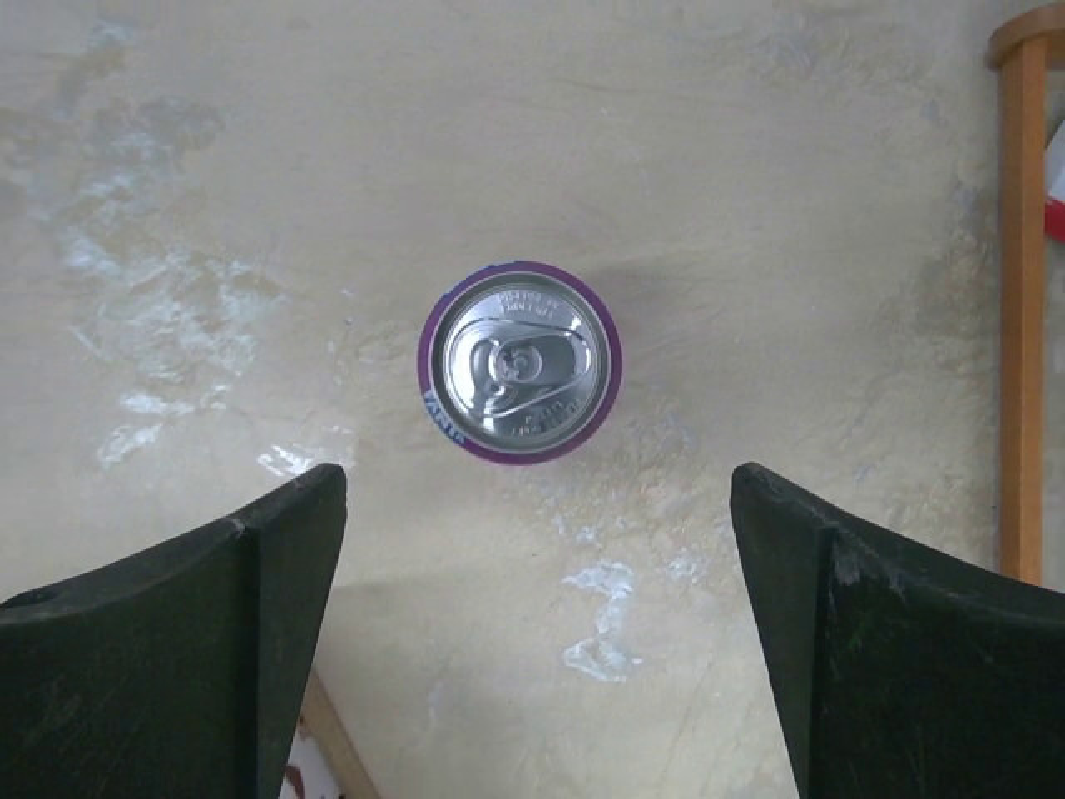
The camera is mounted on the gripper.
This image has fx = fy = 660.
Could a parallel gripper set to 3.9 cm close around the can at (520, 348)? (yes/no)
no
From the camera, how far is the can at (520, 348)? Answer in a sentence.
It's roughly 19.3 cm from the lens.
